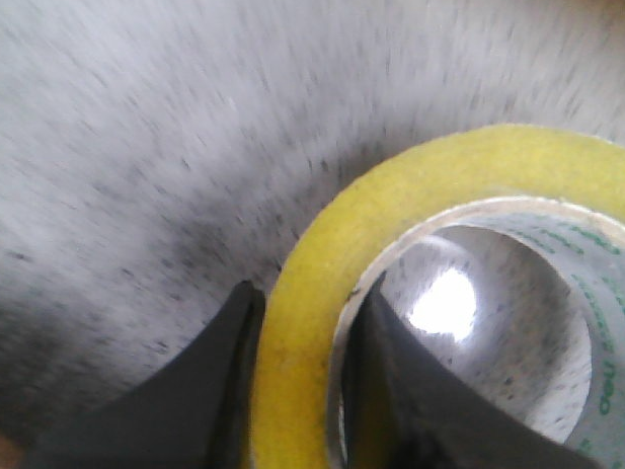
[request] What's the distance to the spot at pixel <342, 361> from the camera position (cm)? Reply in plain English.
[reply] In this image, the depth of the spot at pixel <342, 361> is roughly 10.6 centimetres.
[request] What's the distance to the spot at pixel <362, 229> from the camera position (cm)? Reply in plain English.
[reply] In this image, the depth of the spot at pixel <362, 229> is roughly 10.3 centimetres.
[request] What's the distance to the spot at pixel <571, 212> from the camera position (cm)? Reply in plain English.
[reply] In this image, the depth of the spot at pixel <571, 212> is roughly 10.2 centimetres.
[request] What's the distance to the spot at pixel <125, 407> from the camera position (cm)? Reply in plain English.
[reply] In this image, the depth of the spot at pixel <125, 407> is roughly 7.1 centimetres.
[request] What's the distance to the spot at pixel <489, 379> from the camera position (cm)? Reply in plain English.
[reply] In this image, the depth of the spot at pixel <489, 379> is roughly 18.6 centimetres.
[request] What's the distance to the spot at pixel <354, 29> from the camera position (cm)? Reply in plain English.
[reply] In this image, the depth of the spot at pixel <354, 29> is roughly 19.2 centimetres.
